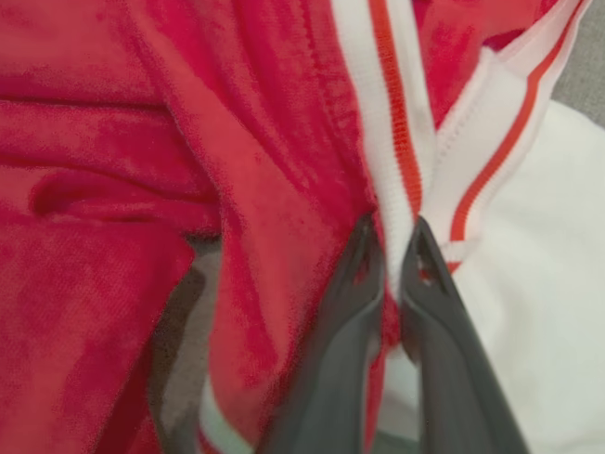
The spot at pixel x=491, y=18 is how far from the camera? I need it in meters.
Approximately 0.119 m.
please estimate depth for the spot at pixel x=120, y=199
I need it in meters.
Estimated at 0.112 m.
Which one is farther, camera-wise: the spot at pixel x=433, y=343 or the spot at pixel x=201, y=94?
The more distant is the spot at pixel x=201, y=94.
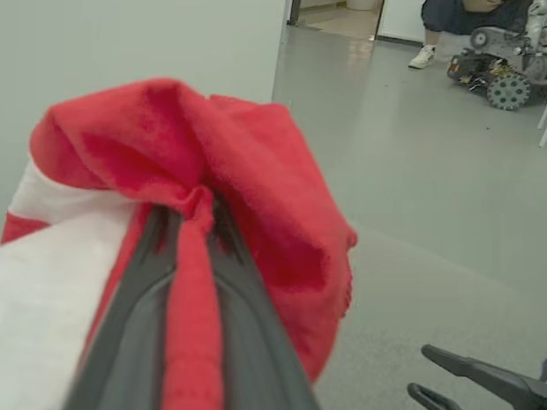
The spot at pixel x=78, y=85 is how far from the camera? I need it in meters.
Approximately 0.668 m.
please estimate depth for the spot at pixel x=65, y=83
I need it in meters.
Estimated at 0.649 m.
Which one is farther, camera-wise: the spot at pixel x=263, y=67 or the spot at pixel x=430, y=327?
The more distant is the spot at pixel x=263, y=67.
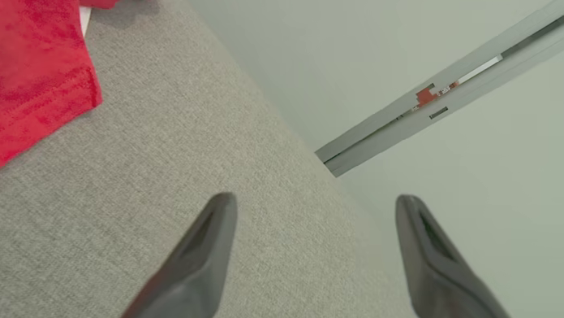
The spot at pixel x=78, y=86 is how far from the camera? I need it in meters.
Approximately 0.213 m.
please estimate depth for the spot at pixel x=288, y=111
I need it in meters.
Estimated at 0.770 m.
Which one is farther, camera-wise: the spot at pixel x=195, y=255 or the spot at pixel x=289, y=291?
The more distant is the spot at pixel x=289, y=291.
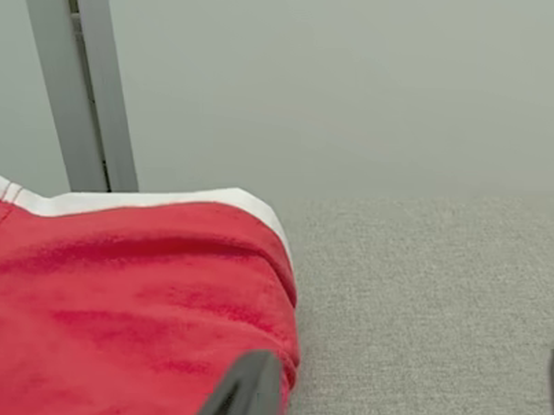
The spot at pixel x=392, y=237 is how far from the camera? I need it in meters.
Approximately 0.423 m.
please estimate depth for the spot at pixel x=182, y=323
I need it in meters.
Estimated at 0.256 m.
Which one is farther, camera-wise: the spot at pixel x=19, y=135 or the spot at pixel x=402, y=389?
The more distant is the spot at pixel x=19, y=135.
